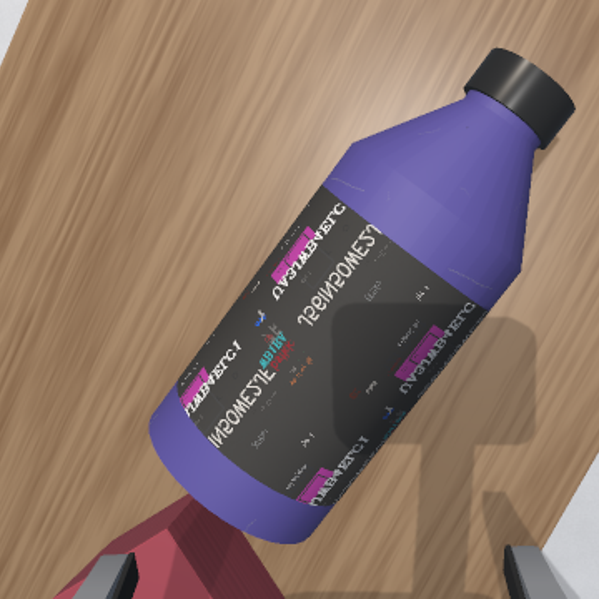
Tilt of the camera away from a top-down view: 11°
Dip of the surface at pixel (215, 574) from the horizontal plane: 90°
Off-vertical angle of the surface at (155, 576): 90°
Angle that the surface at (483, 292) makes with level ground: 54°
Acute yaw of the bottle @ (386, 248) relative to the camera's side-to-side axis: 53°
